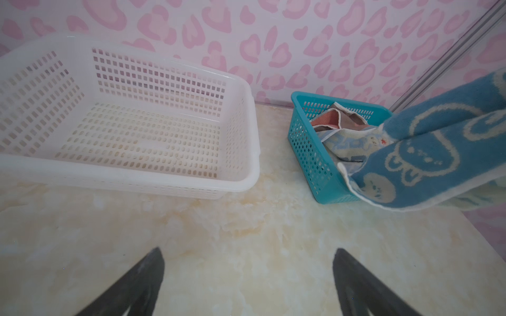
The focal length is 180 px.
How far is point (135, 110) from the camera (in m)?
0.37
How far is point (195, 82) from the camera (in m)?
0.37
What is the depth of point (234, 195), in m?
0.33
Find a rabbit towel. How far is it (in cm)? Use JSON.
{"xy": [427, 153], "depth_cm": 22.6}
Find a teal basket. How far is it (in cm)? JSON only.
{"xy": [306, 147], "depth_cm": 38.1}
